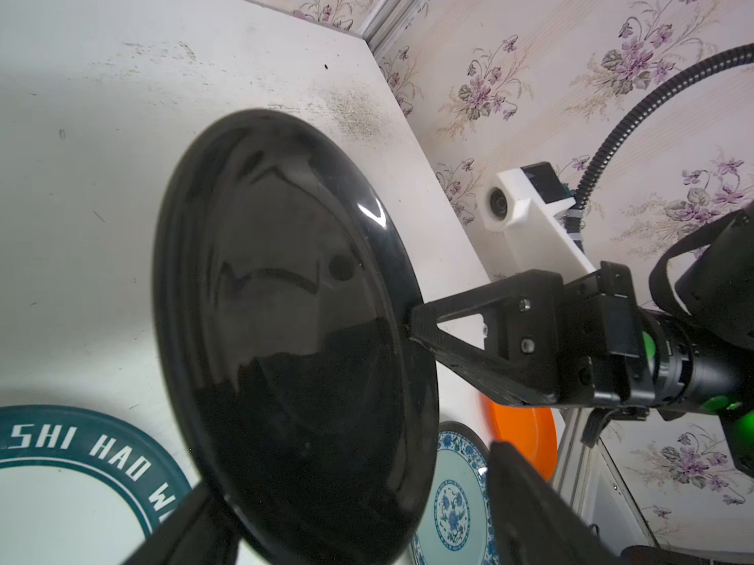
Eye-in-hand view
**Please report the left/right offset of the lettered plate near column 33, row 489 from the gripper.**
It's 16.7cm left.

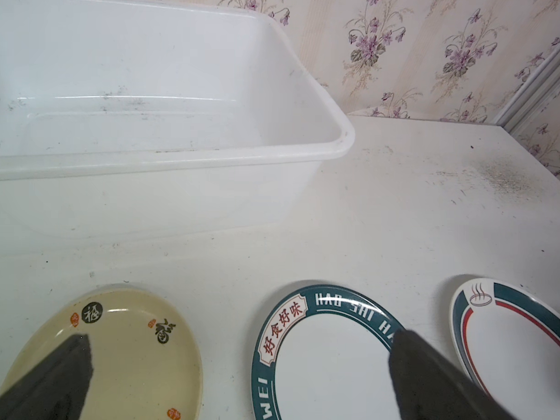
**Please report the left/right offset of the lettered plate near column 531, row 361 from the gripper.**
It's 32.0cm right.

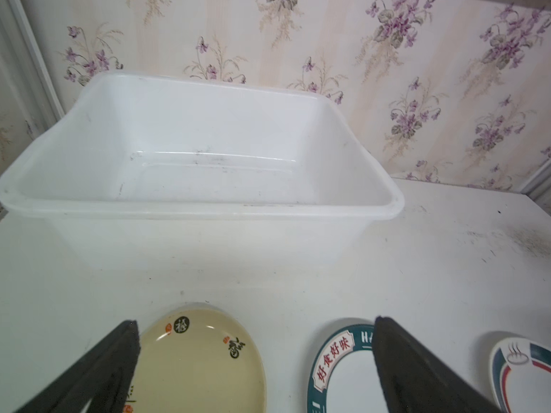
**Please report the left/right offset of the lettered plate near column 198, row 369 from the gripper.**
It's 6.4cm left.

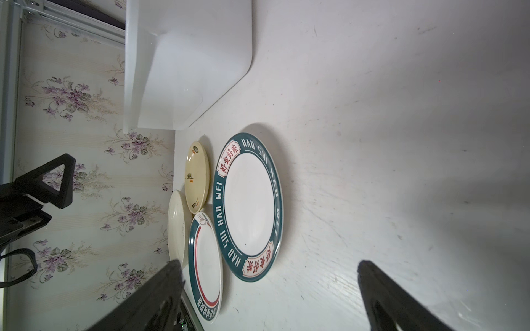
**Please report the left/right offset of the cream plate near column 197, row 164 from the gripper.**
It's 16.6cm left.

